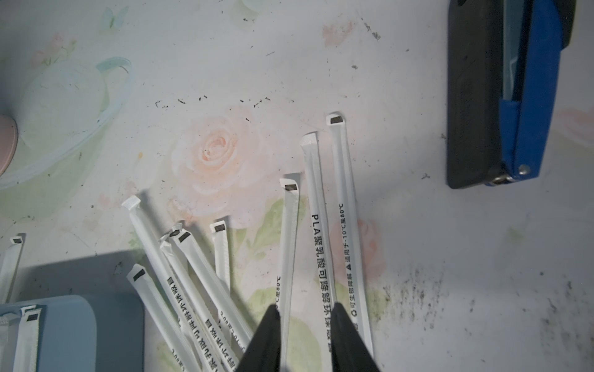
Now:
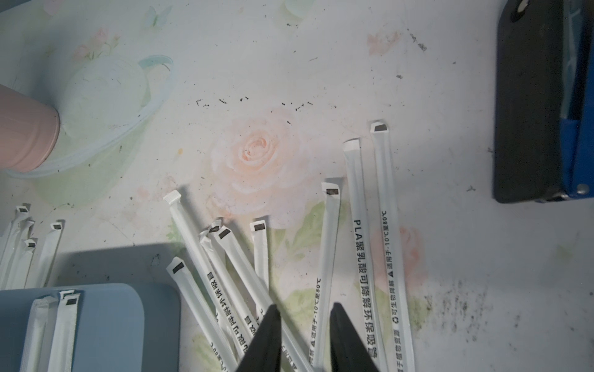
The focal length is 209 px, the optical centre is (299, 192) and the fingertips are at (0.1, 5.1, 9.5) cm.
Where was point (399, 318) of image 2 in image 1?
[357, 311]
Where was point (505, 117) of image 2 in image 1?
[455, 102]
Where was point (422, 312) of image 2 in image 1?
[381, 303]
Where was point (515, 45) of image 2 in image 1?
[461, 28]
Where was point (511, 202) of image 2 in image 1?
[462, 187]
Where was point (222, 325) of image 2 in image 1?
[185, 330]
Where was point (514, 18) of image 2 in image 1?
[461, 1]
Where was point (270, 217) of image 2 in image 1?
[231, 217]
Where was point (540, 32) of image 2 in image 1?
[480, 14]
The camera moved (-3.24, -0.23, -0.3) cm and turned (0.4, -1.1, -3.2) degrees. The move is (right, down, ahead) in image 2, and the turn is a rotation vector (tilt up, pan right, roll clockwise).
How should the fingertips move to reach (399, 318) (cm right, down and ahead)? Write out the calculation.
In image 1: (357, 311)
Lens distortion: small
Corrected for the turn = (357, 311) rotated by (-0.4, 1.1, 3.2) degrees = (355, 317)
Parallax in x = 355 - 399 = -44 px
Pixels from centre = 355 - 299 = 56 px
Depth = (focal length · move right - pixels from centre · move ahead) / parallax = (209 · (-3.24) - 56 · (-0.3)) / (-44) = (-677.16 - (-16.8)) / (-44) = -660.36 / (-44) = 15.0 cm
Right of the camera ≈ 7.1 cm
Down from the camera ≈ 8.4 cm
Offset = (right, down, depth) - fingertips = (7.1, 8.4, 15.0) - (0.1, 5.1, 9.5) = (7.0, 3.3, 5.5) cm
Would closing now pinch that exact spot? no
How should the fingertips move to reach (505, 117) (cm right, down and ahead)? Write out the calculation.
In image 1: (455, 102)
Lens distortion: small
Corrected for the turn = (455, 102) rotated by (-0.4, 1.1, 3.2) degrees = (466, 111)
Parallax in x = 466 - 505 = -39 px
Pixels from centre = 466 - 299 = 167 px
Depth = (focal length · move right - pixels from centre · move ahead) / parallax = (209 · (-3.24) - 167 · (-0.3)) / (-39) = (-677.16 - (-50.1)) / (-39) = -627.06 / (-39) = 16.1 cm
Right of the camera ≈ 15.9 cm
Down from the camera ≈ -5.4 cm
Offset = (right, down, depth) - fingertips = (15.9, -5.4, 16.1) - (0.1, 5.1, 9.5) = (15.8, -10.5, 6.6) cm
Would closing now pinch that exact spot? no
